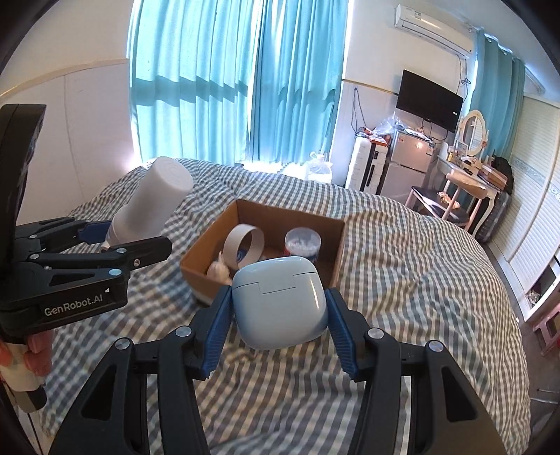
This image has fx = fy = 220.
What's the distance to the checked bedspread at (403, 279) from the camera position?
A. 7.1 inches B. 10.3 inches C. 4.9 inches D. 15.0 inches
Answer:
D.
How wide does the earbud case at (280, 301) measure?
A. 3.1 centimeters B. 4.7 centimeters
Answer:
B.
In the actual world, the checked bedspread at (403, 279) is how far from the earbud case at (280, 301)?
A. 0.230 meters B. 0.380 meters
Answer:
B.
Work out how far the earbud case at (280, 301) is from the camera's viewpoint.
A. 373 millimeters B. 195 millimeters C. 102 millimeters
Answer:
C.
